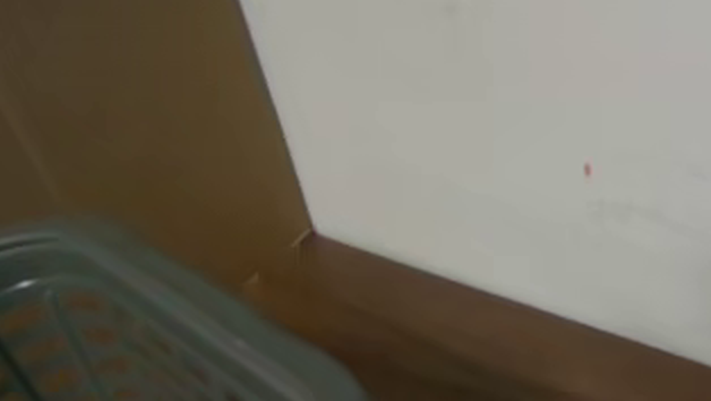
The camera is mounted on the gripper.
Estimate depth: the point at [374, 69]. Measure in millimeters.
644
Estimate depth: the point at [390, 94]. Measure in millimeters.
648
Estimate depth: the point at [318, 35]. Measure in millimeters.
666
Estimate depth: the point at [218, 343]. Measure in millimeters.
327
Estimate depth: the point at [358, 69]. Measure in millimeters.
657
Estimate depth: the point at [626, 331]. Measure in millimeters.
618
